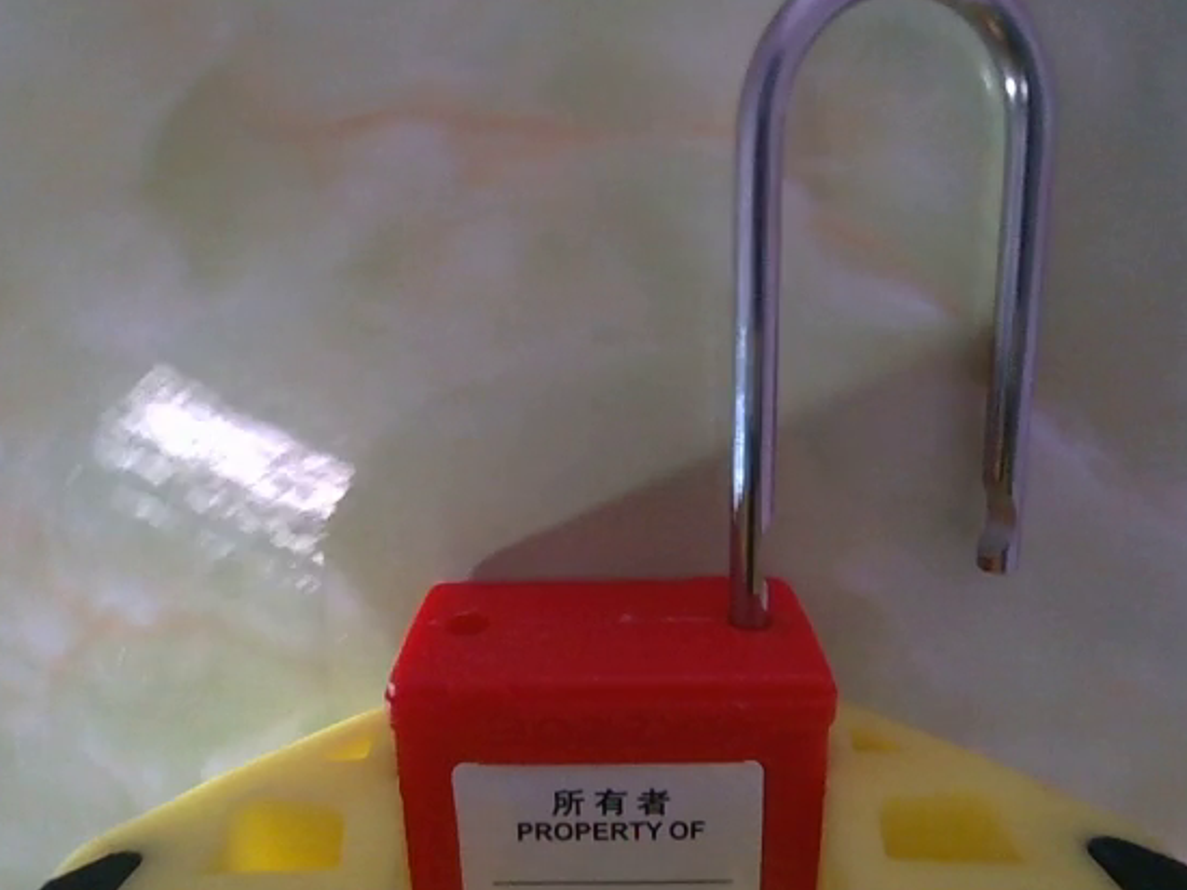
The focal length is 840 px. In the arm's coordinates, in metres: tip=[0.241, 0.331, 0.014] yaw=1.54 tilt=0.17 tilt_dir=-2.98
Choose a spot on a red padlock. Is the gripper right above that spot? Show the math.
Red padlock: at (611, 733)
Where the gripper would land: (611, 740)
Error right in the picture ≈ 0.002 m
Error up in the picture ≈ 0.016 m
Picture right, in the arm's axes = (cos(yaw), sin(yaw)) = (cos(1.54), sin(1.54)) = (0.031, 1.000)
Picture up, in the arm's axes = (-sin(yaw), cos(yaw)) = (-1.000, 0.031)
Move = error right · picture right + error up · picture up = 0.002 · (0.031, 1.000) + 0.016 · (-1.000, 0.031) = (-0.016, 0.002) m
Target = tip + move = (0.241, 0.331) + (-0.016, 0.002) = (0.225, 0.333) m
Distance to move = √((-0.016)² + 0.002²) = 0.016 m
Lined up (within 0.02 m)? 0.016 < 0.02, so yes
